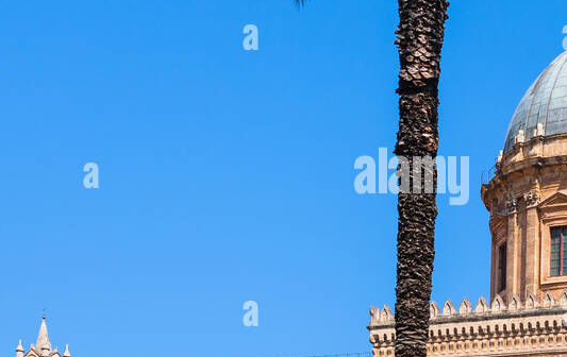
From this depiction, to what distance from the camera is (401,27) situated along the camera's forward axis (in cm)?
1824

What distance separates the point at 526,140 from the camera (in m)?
65.8

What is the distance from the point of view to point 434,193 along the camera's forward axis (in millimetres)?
17876

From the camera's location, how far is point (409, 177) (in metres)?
17.8

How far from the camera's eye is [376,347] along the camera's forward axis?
62.0 meters

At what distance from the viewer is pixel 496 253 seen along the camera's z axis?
67.2 m

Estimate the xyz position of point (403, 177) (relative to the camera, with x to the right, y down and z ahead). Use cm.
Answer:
(121, -1, 1778)

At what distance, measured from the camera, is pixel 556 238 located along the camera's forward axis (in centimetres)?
6416

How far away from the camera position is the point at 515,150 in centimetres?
6597

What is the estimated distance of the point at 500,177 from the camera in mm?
66670
